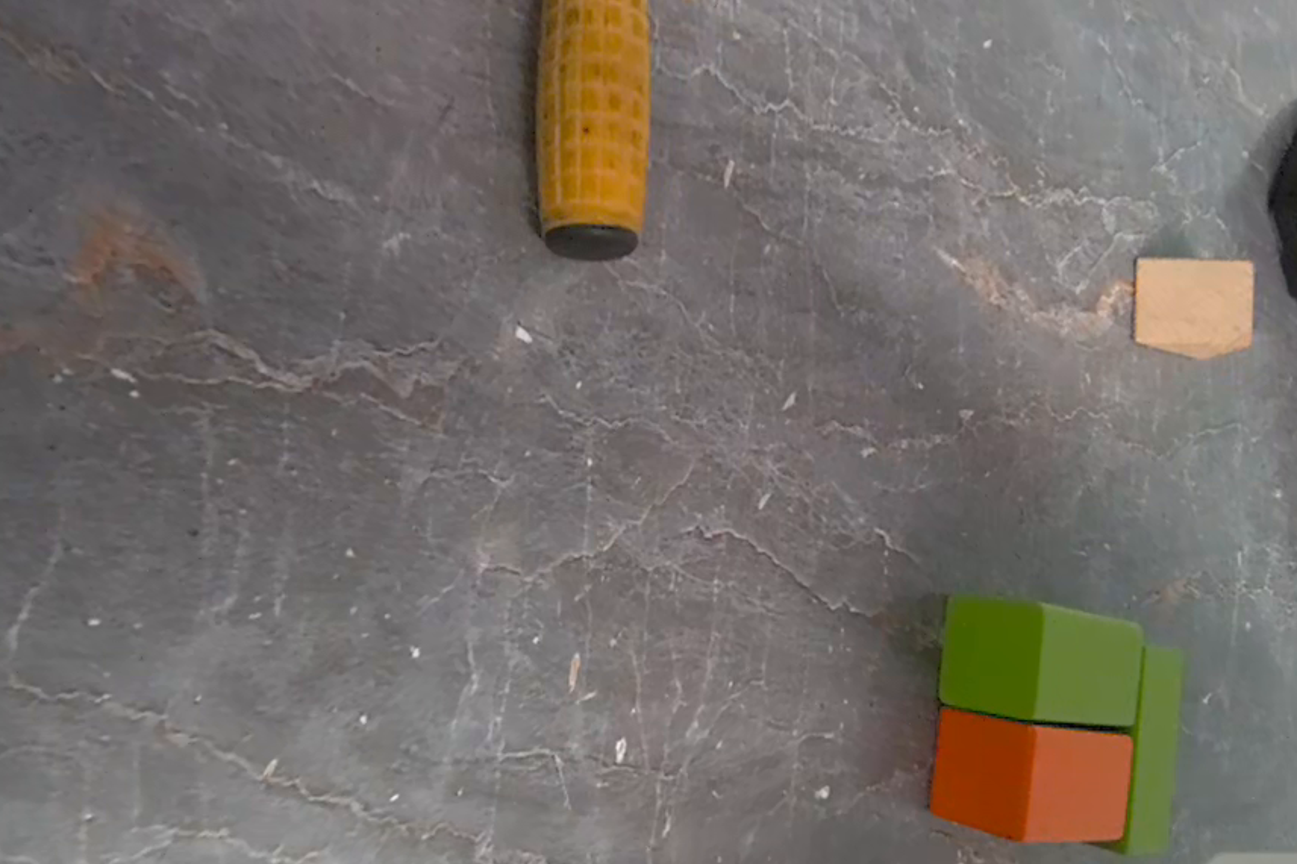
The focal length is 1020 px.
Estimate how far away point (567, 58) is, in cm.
19.3
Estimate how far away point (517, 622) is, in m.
0.206
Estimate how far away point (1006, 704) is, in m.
0.282
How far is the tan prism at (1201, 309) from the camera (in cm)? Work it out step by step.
Real span ≈ 4.1 cm
Edge pixels: (1132, 307), (1253, 311)
Span in the image = √((1253 − 1132)² + (311 − 307)²) = 121 px
Depth = focal length × real span / span in the image = 1020 × 4.1 / 121 = 34.6 cm
